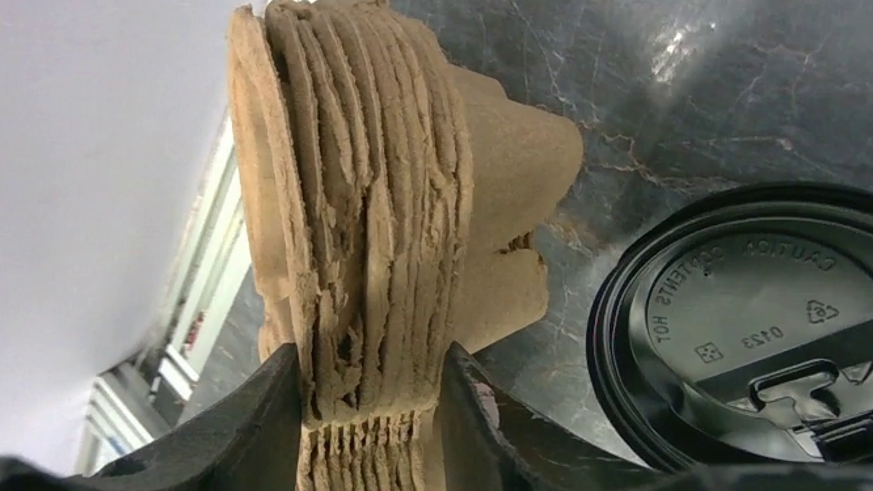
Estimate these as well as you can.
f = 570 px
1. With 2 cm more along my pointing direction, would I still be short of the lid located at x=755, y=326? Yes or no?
no
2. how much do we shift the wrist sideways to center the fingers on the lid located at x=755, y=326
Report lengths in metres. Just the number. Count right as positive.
+0.106
